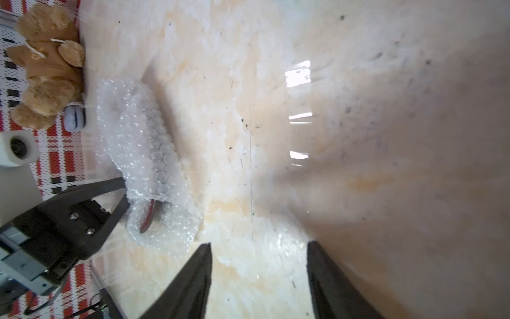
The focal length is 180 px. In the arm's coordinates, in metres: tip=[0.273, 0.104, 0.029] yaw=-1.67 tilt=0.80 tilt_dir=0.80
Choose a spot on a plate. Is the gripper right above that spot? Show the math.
Plate: at (150, 215)
Spot straight below the gripper: (280, 242)
Offset right in the picture ≈ -0.139 m
Offset up in the picture ≈ -0.005 m, ignoring height (the point only appears above the landing spot because of the viewpoint)
Picture right, in the arm's axes = (cos(yaw), sin(yaw)) = (cos(-1.67), sin(-1.67)) = (-0.099, -0.995)
Picture up, in the arm's axes = (-sin(yaw), cos(yaw)) = (0.995, -0.099)
Move = offset right × picture right + offset up × picture up = -0.139 × (-0.099, -0.995) + (-0.005) × (0.995, -0.099) = (0.009, 0.139) m
Goal = tip + move = (0.273, 0.104) + (0.009, 0.139) = (0.282, 0.243) m
Length of the move = √(0.009² + 0.139²) = 0.139 m
Lined up (within 0.02 m)? 0.139 ≥ 0.02, so no
